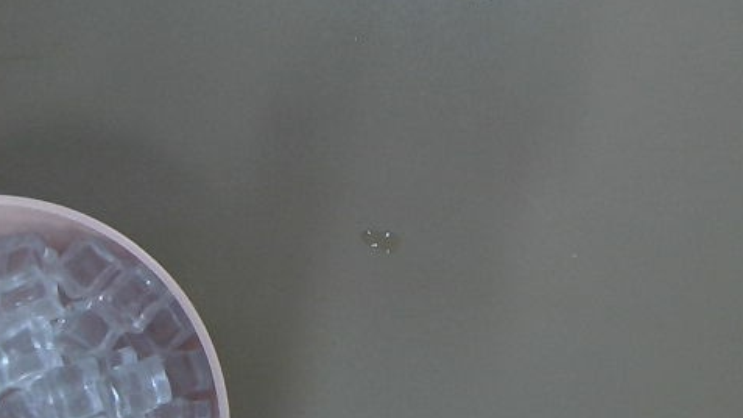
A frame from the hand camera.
the ice at 140,386 width, estimated: 1.0 inches
the ice at 140,386 depth estimate: 12.8 inches
